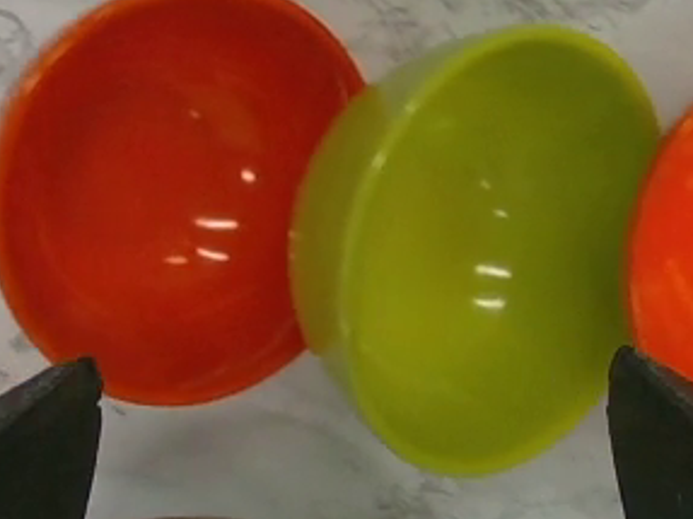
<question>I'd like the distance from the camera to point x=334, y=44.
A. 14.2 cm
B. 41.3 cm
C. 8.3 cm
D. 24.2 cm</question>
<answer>D</answer>
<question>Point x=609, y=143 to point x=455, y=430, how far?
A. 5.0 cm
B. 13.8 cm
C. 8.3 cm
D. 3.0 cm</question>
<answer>C</answer>
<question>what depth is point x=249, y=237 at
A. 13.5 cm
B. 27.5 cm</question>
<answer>B</answer>
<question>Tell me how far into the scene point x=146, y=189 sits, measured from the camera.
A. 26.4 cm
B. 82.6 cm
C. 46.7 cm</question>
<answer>A</answer>
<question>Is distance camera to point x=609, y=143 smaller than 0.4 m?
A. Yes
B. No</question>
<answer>A</answer>
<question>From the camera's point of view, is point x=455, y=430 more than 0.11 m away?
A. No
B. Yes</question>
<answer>B</answer>
